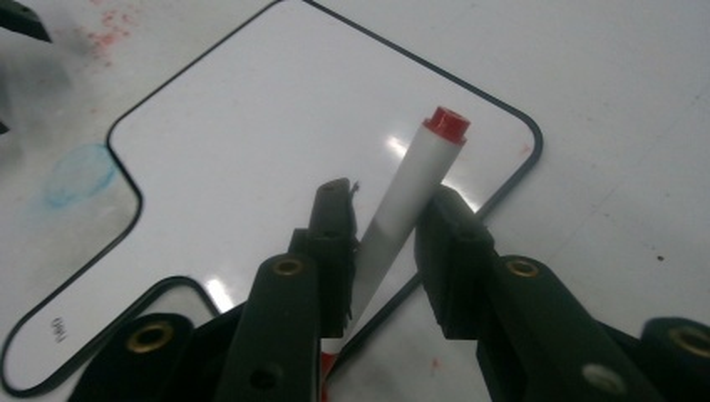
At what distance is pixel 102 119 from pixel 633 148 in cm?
29.9

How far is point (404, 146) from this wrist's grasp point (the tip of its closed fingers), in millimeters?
71

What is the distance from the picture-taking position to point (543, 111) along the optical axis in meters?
0.170

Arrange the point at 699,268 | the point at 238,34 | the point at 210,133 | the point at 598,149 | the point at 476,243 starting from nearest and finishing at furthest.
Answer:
the point at 476,243 → the point at 699,268 → the point at 598,149 → the point at 210,133 → the point at 238,34

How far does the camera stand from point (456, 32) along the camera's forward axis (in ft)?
0.674

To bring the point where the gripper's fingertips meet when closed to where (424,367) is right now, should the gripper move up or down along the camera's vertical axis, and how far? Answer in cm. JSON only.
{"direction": "down", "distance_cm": 5.4}

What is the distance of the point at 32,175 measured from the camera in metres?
0.229

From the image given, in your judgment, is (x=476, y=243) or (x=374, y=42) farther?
(x=374, y=42)

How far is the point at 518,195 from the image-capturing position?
0.154 meters

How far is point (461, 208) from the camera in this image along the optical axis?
82 millimetres

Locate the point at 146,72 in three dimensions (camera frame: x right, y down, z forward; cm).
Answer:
(-14.5, -8.9, 25.3)

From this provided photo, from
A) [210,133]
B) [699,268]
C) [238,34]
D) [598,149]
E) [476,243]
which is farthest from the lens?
[238,34]

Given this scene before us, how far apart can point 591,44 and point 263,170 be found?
6.99 inches

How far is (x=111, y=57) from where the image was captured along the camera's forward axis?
0.271 metres

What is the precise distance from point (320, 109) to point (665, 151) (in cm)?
15.7

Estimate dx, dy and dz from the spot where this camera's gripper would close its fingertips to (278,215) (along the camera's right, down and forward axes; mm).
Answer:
(-44, 0, 59)

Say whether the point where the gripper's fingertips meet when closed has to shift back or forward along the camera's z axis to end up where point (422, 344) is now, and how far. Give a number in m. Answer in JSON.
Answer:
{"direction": "forward", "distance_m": 0.024}

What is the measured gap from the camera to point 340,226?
8.0 cm

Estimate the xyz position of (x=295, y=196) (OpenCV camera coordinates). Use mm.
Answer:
(-28, -2, 174)

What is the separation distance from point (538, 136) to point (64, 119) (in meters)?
0.296

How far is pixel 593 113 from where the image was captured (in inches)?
6.47

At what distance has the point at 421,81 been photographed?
19.1 centimetres

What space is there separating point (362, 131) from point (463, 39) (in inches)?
3.20

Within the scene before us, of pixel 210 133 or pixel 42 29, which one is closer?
pixel 210 133

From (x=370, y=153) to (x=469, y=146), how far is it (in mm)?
46

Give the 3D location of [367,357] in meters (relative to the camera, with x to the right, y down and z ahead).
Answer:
(0.005, 0.059, 0.137)

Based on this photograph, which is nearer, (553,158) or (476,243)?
(476,243)
